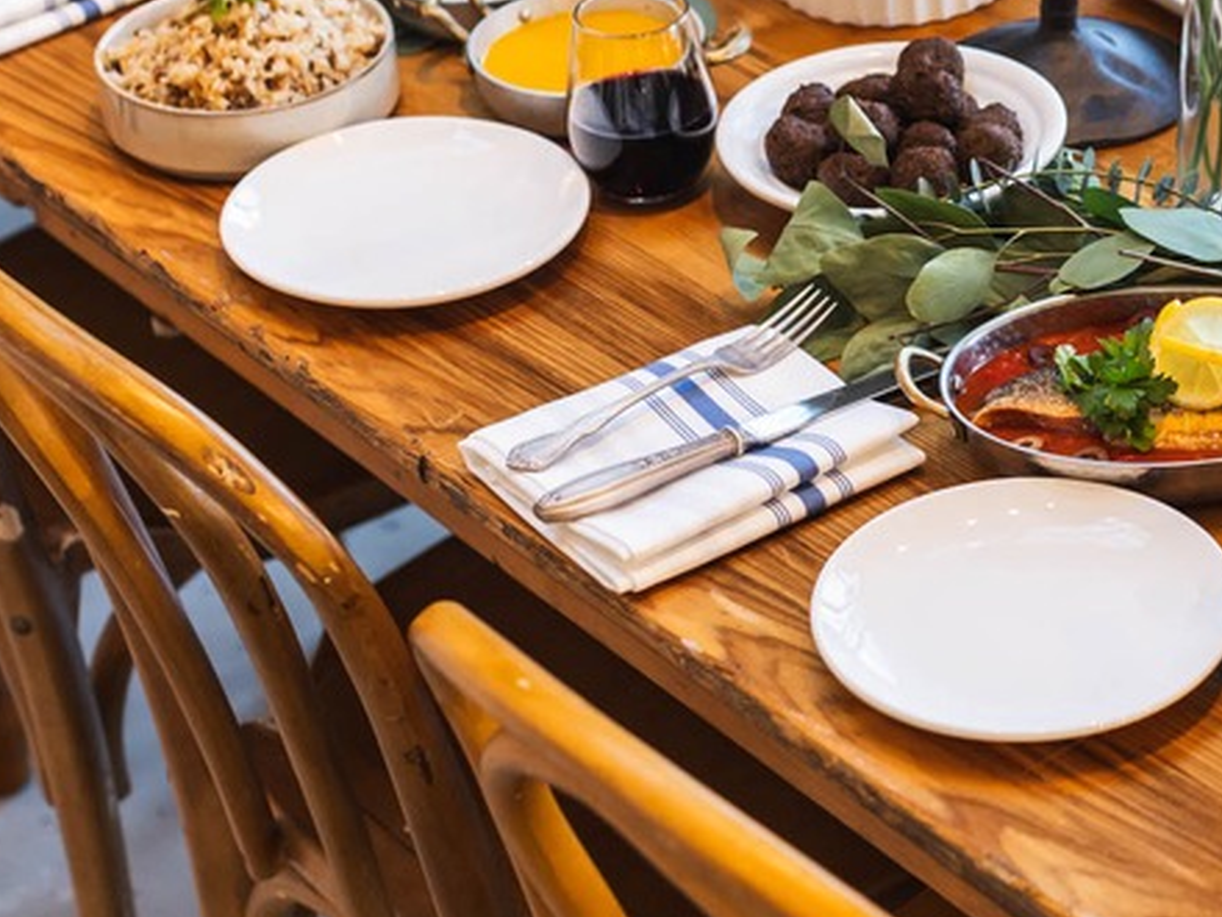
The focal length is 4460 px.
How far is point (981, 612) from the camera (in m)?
1.806
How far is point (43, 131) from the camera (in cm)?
218.0
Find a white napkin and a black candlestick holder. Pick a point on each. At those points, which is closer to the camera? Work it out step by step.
White napkin: at (709, 493), depth ≈ 186.3 cm
Black candlestick holder: at (1062, 40), depth ≈ 220.2 cm
Depths: 186.3 < 220.2
Closer to the camera: white napkin
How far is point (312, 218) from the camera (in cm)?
208.1
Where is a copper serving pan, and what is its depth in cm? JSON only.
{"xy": [1170, 471], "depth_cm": 185.2}
